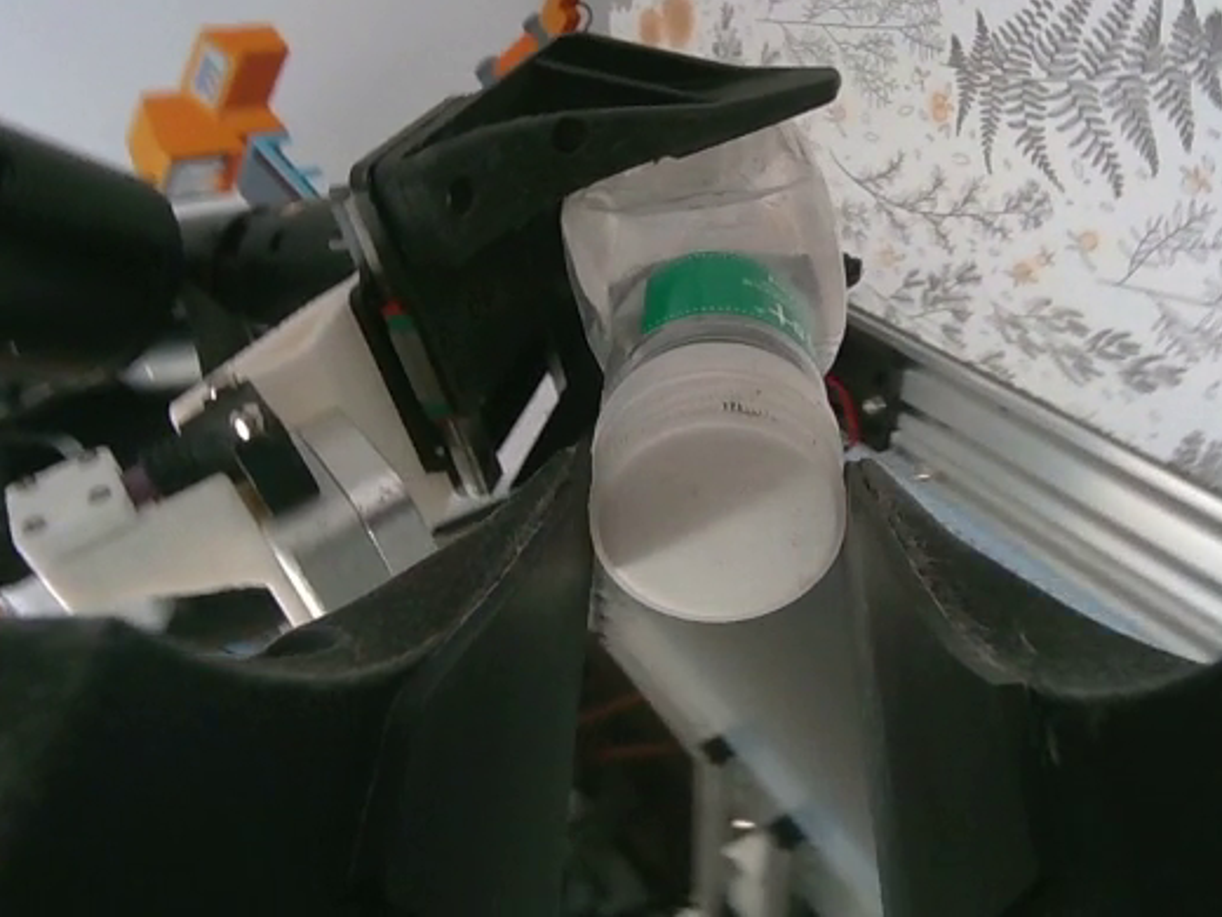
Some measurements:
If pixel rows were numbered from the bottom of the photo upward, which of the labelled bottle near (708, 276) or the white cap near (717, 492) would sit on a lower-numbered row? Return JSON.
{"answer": "the white cap"}
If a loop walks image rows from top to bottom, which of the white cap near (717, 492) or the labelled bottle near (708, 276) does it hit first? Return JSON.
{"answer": "the labelled bottle"}
